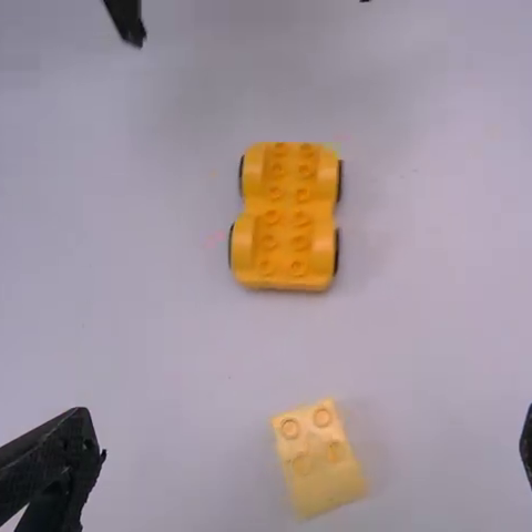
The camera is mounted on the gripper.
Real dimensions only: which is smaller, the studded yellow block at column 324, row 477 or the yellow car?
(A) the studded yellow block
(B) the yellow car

A

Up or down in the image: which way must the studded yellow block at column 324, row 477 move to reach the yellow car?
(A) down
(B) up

B

